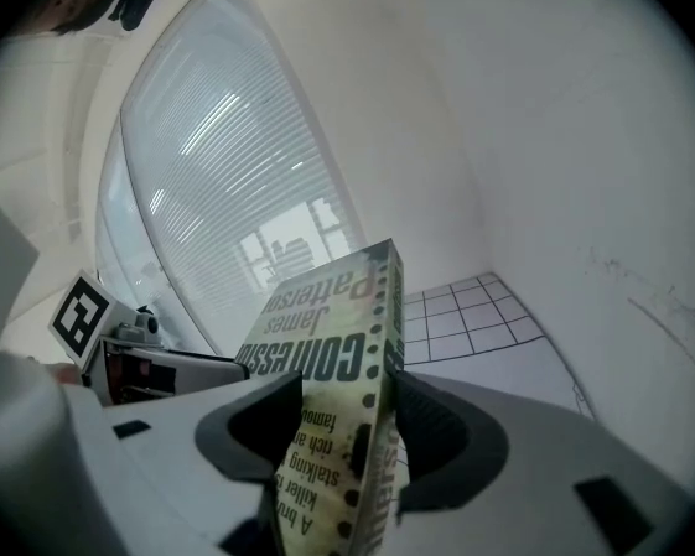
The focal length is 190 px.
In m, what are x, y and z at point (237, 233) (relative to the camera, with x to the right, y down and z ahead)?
(-0.372, -0.153, 0.572)

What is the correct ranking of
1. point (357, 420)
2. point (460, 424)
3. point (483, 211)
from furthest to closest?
point (483, 211) > point (357, 420) > point (460, 424)

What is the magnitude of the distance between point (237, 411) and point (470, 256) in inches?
18.59

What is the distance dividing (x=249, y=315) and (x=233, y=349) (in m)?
0.346

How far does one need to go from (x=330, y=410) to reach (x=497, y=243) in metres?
0.417

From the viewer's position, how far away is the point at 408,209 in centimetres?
38.8

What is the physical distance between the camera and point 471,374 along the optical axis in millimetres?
208

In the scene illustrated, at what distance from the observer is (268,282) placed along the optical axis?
62.2 centimetres

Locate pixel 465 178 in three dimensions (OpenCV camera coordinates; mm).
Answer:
(243, -207, 327)

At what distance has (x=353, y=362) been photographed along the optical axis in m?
0.095

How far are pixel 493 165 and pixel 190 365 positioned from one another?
453 millimetres

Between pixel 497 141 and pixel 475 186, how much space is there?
140 mm

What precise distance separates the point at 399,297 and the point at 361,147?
1.253 ft

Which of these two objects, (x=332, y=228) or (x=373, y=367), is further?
(x=332, y=228)

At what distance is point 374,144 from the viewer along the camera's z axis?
0.351 m

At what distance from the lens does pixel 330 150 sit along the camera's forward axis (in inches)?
15.02

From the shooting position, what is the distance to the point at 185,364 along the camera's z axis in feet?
0.341

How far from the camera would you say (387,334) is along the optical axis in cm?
9.9

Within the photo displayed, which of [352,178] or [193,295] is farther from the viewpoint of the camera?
[193,295]

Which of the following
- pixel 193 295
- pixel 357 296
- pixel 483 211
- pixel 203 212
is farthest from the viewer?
pixel 193 295

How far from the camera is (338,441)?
71 millimetres

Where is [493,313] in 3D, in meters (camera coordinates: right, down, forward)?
(0.256, 0.061, 0.275)

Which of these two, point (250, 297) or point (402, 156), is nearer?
point (402, 156)
